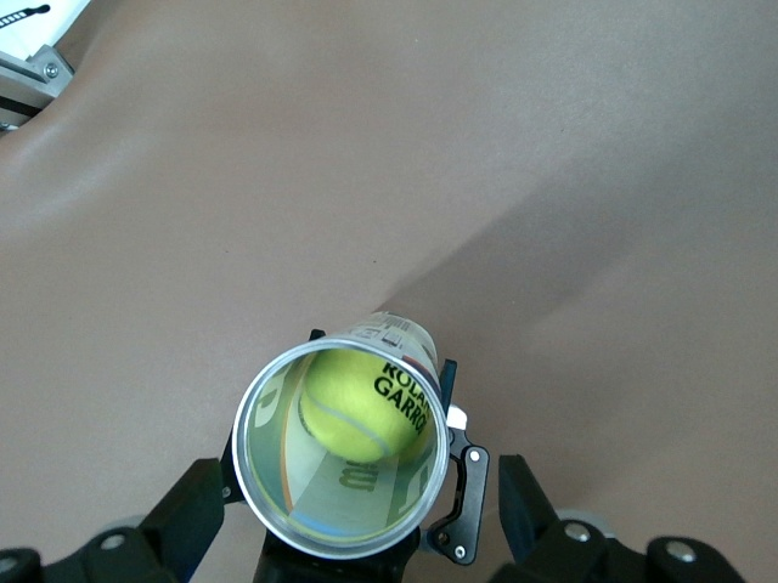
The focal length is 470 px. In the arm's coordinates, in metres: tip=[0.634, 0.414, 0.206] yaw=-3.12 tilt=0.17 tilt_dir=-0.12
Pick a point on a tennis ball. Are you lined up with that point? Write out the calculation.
Tennis ball: at (362, 407)
Where the gripper would land: (370, 444)
Gap right in the image ≈ -0.003 m
Gap up in the image ≈ 0.016 m
Image right, in the arm's axes = (cos(yaw), sin(yaw)) = (cos(-3.12), sin(-3.12)) = (-1.000, -0.022)
Image up, in the arm's axes = (-sin(yaw), cos(yaw)) = (0.022, -1.000)
Move = gap right × image right + gap up × image up = -0.003 × (-1.000, -0.022) + 0.016 × (0.022, -1.000) = (0.003, -0.016) m
Goal = tip + move = (0.634, 0.414) + (0.003, -0.016) = (0.637, 0.398) m
Length of the move = √(0.003² + (-0.016)²) = 0.016 m
Lined up (within 0.02 m)? 0.016 < 0.02, so yes
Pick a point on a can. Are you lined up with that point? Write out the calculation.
Can: at (333, 507)
Where the gripper would land: (370, 444)
Gap right in the image ≈ -0.011 m
Gap up in the image ≈ -0.020 m
Image right, in the arm's axes = (cos(yaw), sin(yaw)) = (cos(-3.12), sin(-3.12)) = (-1.000, -0.022)
Image up, in the arm's axes = (-sin(yaw), cos(yaw)) = (0.022, -1.000)
Move = gap right × image right + gap up × image up = -0.011 × (-1.000, -0.022) + (-0.020) × (0.022, -1.000) = (0.011, 0.020) m
Goal = tip + move = (0.634, 0.414) + (0.011, 0.020) = (0.645, 0.434) m
Length of the move = √(0.011² + 0.020²) = 0.023 m
Lined up (within 0.02 m)? 0.023 ≥ 0.02, so no
